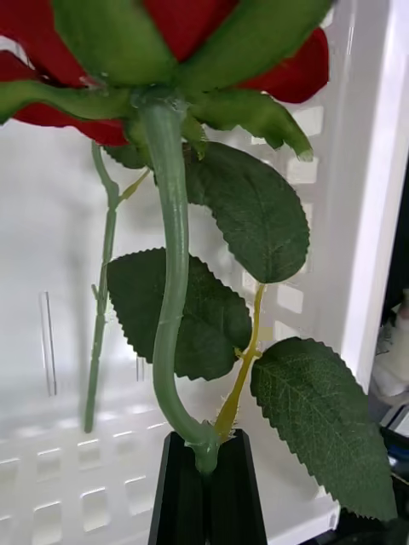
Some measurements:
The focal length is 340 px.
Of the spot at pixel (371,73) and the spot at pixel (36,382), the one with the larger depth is the spot at pixel (36,382).
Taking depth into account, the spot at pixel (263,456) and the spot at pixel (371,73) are twenty-three centimetres apart.
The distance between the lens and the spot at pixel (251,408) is twenty-four centimetres.
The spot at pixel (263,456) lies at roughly twenty-two centimetres from the camera.
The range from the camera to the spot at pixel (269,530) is eighteen centimetres.
